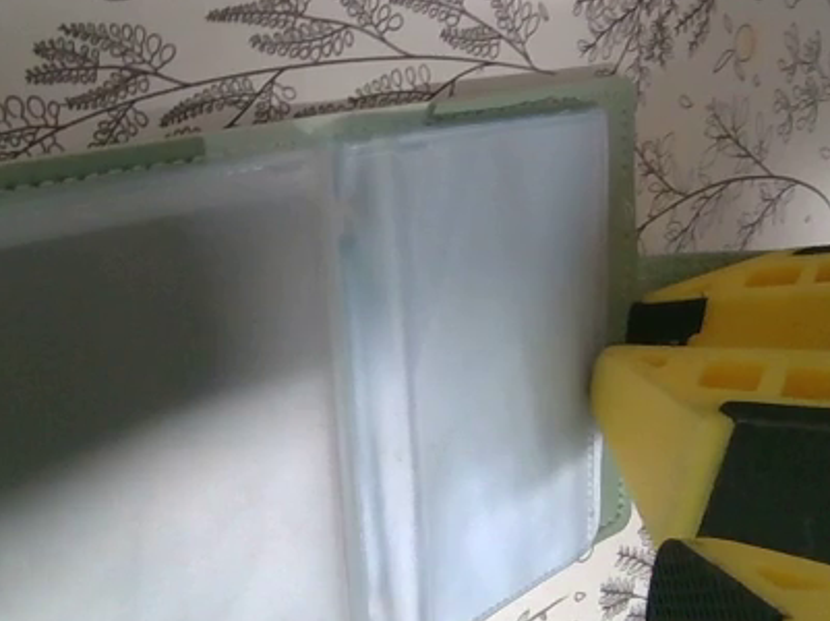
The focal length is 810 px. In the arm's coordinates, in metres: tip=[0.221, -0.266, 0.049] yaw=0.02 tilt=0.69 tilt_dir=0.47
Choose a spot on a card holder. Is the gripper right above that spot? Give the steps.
Card holder: at (245, 417)
Going straight down, the gripper lands at: (190, 495)
Gap right in the picture ≈ 0.009 m
Gap up in the picture ≈ 0.011 m
Picture right, in the arm's axes = (cos(yaw), sin(yaw)) = (cos(0.02), sin(0.02)) = (1.000, 0.020)
Picture up, in the arm's axes = (-sin(yaw), cos(yaw)) = (-0.020, 1.000)
Move = gap right × picture right + gap up × picture up = 0.009 × (1.000, 0.020) + 0.011 × (-0.020, 1.000) = (0.009, 0.011) m
Target = tip + move = (0.221, -0.266) + (0.009, 0.011) = (0.230, -0.255) m
Distance to move = √(0.009² + 0.011²) = 0.014 m
Lined up (within 0.02 m)? 0.014 < 0.02, so yes
